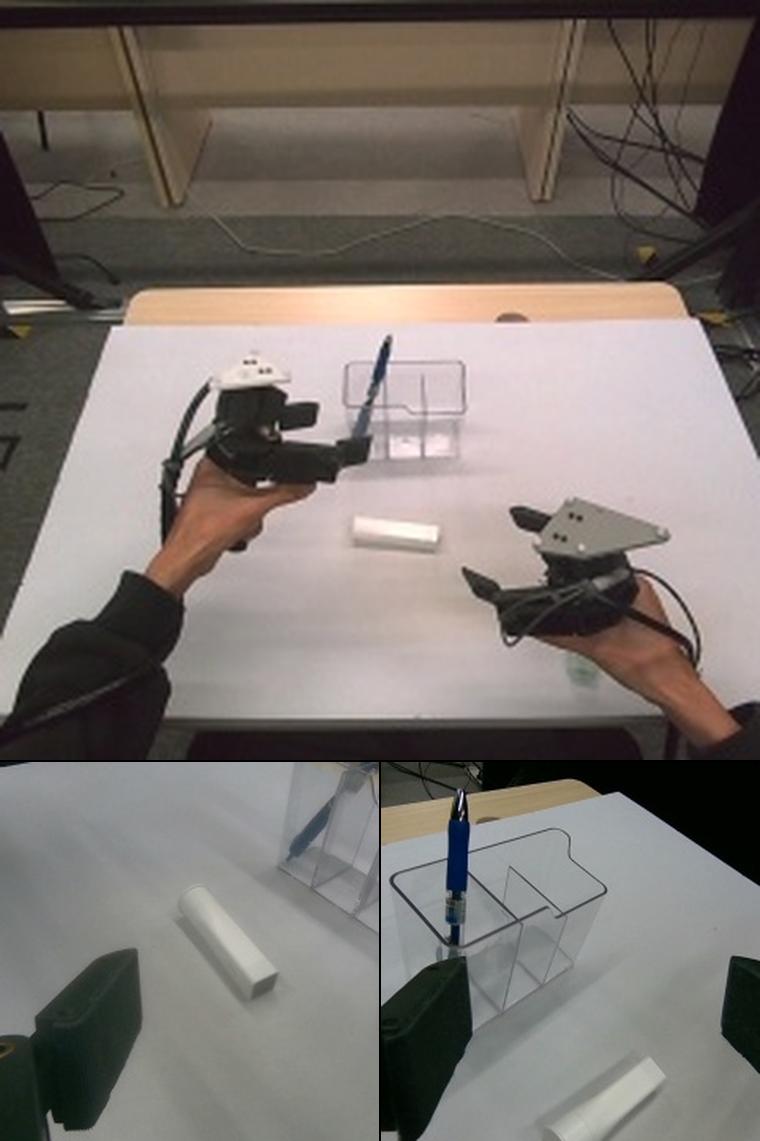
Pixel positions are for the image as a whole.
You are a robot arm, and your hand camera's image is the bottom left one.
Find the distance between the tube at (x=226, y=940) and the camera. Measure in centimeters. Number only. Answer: 22.1
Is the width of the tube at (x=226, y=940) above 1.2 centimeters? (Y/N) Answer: Y.
